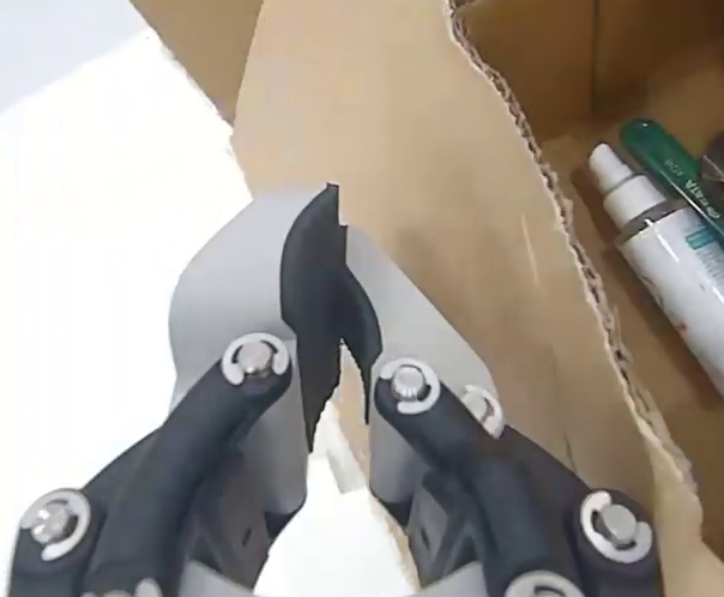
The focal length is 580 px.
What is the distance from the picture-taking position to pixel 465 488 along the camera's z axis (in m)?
0.079

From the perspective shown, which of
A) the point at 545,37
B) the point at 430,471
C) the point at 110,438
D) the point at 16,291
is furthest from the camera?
the point at 16,291

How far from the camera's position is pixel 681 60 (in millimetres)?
289

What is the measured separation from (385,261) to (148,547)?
0.068 metres

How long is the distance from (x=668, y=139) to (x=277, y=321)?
11.16 inches

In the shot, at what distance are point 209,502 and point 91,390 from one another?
38.6 centimetres

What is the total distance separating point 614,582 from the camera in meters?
0.071

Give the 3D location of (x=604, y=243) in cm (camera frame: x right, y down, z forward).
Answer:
(13.3, -3.0, 31.5)

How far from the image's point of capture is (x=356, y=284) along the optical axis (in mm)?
112

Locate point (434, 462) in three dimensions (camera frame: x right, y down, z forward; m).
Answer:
(0.010, 0.023, 0.084)

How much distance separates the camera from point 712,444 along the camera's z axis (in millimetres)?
288

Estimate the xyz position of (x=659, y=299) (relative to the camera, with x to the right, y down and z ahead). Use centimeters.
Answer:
(14.4, 0.0, 28.2)

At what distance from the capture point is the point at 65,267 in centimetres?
44.6

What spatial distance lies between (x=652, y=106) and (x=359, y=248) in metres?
0.270

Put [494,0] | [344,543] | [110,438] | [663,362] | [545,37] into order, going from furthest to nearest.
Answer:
[110,438]
[344,543]
[663,362]
[545,37]
[494,0]

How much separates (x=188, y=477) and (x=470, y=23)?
18.8cm

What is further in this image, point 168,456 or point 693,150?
point 693,150

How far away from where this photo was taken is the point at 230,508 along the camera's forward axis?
87 mm

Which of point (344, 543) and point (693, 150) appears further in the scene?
point (344, 543)

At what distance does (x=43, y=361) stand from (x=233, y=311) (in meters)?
0.410

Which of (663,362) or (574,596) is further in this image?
(663,362)

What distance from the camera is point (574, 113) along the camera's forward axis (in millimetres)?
302

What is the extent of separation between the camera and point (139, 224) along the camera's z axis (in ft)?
1.398
